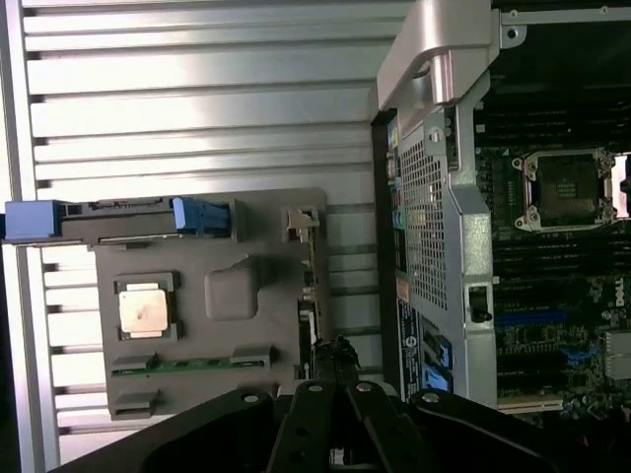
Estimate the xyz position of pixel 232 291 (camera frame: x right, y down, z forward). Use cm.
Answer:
(-4.8, 2.9, 22.7)

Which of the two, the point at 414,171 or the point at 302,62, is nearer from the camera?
the point at 414,171

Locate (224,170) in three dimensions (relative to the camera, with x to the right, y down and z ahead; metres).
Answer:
(-0.086, -0.067, 0.371)

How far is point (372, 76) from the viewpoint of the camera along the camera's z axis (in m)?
0.369

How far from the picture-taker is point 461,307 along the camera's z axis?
0.211 metres

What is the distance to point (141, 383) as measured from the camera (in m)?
0.365

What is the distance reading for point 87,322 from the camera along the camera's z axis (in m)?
0.371

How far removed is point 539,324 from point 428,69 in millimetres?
269

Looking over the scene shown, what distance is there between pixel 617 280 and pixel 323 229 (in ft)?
0.931

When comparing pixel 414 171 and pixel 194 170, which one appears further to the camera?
pixel 194 170

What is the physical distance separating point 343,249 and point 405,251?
71 mm

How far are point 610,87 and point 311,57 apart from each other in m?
0.277

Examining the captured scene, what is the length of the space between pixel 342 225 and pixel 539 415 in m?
0.260

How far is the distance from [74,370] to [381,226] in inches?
12.83

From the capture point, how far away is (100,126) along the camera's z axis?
36.8 centimetres

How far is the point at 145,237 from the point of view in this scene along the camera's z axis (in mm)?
219

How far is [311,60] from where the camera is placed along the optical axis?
36.8 centimetres

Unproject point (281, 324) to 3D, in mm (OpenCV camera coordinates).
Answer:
(-32, 80, 371)

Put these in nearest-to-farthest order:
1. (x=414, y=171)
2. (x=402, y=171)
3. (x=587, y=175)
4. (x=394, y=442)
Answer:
(x=394, y=442)
(x=414, y=171)
(x=402, y=171)
(x=587, y=175)

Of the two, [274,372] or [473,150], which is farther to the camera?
[274,372]

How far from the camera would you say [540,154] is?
356 mm

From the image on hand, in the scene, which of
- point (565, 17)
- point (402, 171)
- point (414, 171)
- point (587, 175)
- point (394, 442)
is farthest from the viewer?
point (587, 175)

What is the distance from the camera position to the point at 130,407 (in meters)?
0.343
